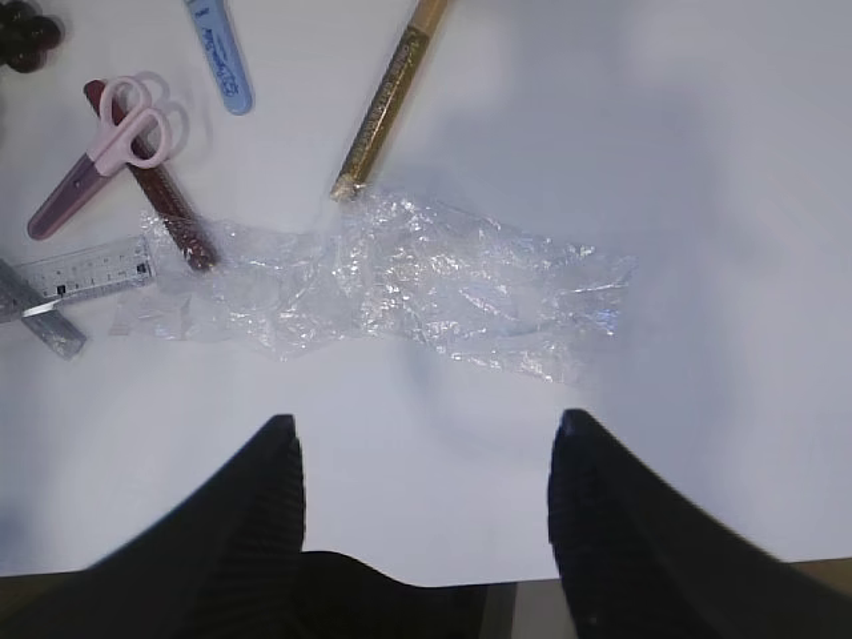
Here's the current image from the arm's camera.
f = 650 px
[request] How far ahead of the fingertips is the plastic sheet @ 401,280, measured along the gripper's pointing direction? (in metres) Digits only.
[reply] 0.229
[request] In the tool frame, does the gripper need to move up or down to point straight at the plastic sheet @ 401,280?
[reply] down
